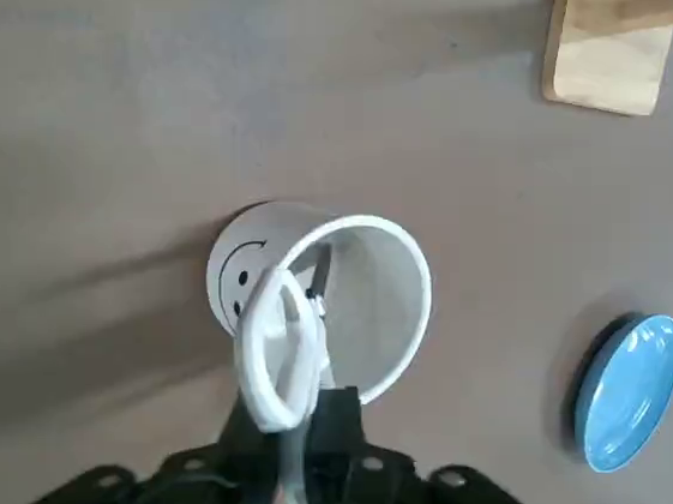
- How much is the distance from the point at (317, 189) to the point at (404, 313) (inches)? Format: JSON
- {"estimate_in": 3.8}
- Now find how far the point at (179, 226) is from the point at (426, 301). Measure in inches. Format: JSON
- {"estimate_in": 5.3}
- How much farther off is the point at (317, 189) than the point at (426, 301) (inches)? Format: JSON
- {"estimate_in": 2.1}
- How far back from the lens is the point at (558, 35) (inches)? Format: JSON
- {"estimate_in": 14.1}
